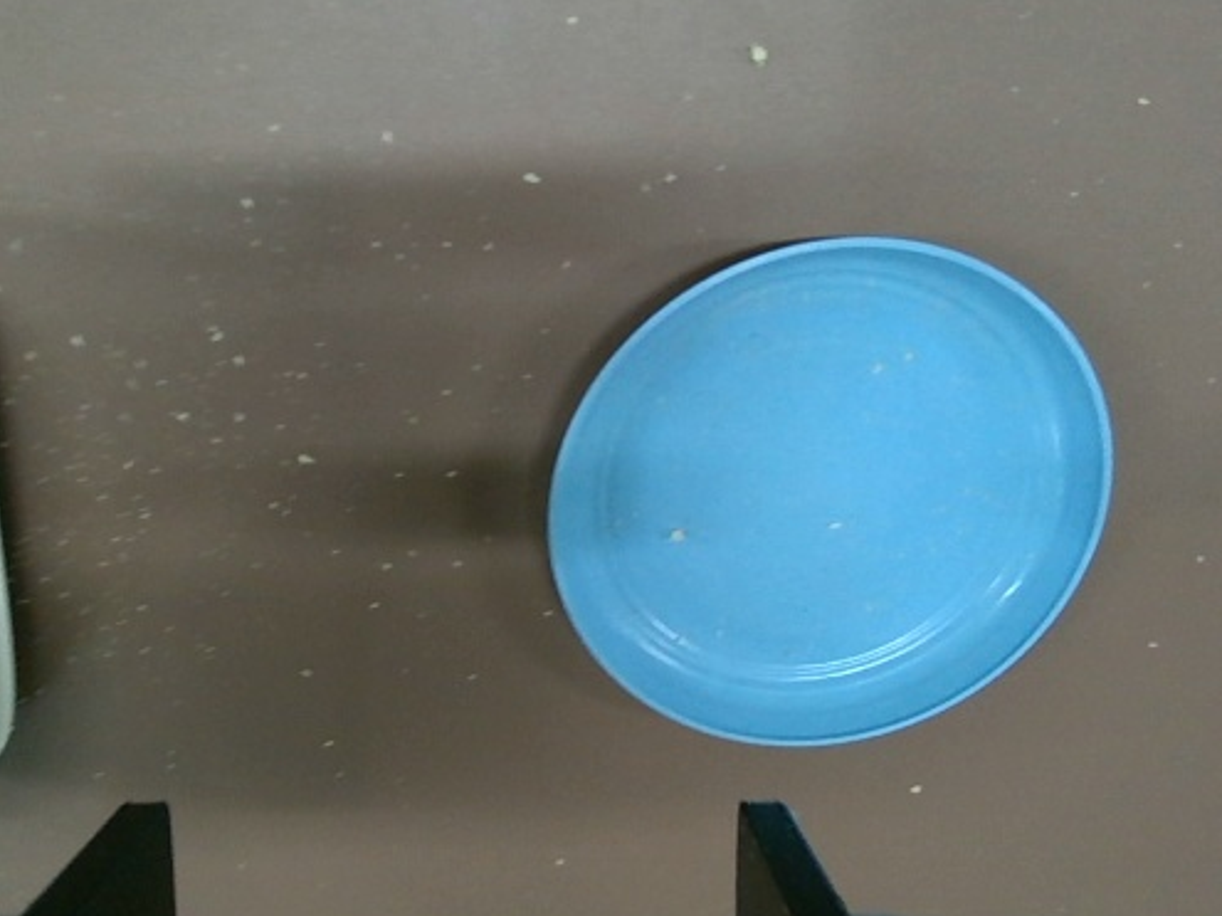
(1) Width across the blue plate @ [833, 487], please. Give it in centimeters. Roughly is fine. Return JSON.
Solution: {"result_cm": 20}
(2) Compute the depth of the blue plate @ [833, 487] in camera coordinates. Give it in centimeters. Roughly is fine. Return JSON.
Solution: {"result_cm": 35}
